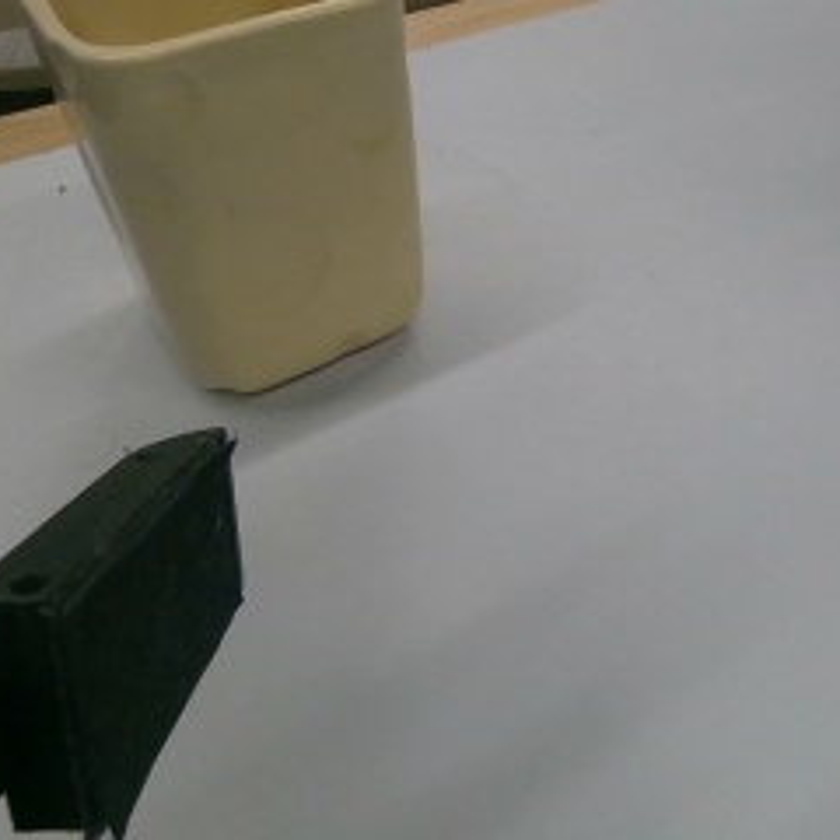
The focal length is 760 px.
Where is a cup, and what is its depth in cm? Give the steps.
Pixel: (257, 194)
Opposite edges: (101, 199), (416, 179)
Apparent size = √((416 − 101)² + (199 − 179)²) = 316 px
Physical size ≈ 8.2 cm
Depth = focal length × physical size / apparent size = 760 × 8.2 / 316 = 19.7 cm
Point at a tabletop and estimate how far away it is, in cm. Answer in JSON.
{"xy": [708, 264], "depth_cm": 28.5}
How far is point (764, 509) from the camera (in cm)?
21.2
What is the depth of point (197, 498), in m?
0.09
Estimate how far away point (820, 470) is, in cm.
22.0
